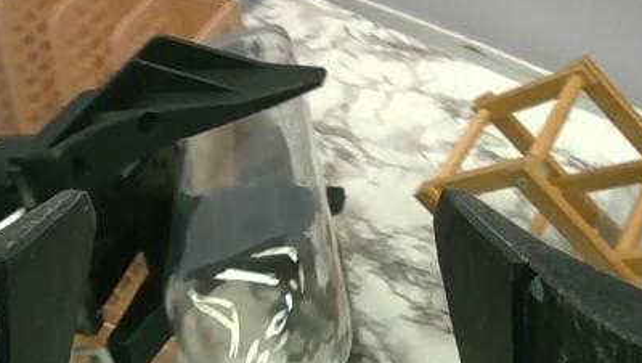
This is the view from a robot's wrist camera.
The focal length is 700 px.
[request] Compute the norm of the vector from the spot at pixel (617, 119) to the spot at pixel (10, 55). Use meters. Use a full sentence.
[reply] Measured in 3D, the distance from the spot at pixel (617, 119) to the spot at pixel (10, 55) is 0.584 meters.
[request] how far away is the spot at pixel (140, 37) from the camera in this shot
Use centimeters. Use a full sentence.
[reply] The spot at pixel (140, 37) sits 63.2 centimeters from the camera.
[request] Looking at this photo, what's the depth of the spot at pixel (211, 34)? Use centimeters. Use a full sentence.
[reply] From the viewpoint of this photo, the spot at pixel (211, 34) is 59.0 centimeters away.
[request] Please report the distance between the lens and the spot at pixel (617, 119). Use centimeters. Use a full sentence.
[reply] From the viewpoint of this photo, the spot at pixel (617, 119) is 57.3 centimeters away.
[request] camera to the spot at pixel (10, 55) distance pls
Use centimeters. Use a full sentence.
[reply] The distance between the lens and the spot at pixel (10, 55) is 70.1 centimeters.
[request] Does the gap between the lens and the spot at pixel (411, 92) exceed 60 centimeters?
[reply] yes
